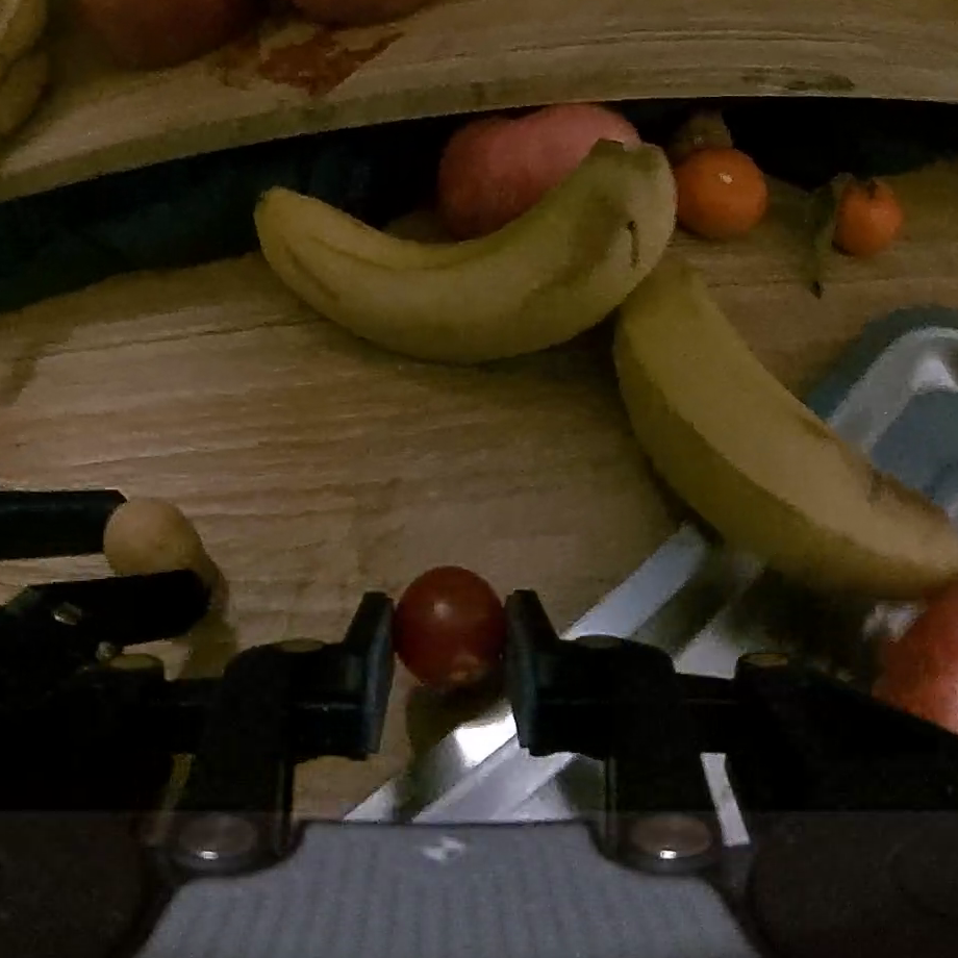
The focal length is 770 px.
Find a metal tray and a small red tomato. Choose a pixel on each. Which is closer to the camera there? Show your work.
Metal tray: at (944, 396), depth ≈ 19.9 cm
Small red tomato: at (447, 622), depth ≈ 13.9 cm
Compare the depths: 13.9 < 19.9
Closer to the camera: small red tomato
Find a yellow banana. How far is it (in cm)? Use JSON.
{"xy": [522, 287], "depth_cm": 19.6}
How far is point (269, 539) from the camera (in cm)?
21.1
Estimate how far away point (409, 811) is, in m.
0.154
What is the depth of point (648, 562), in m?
0.176
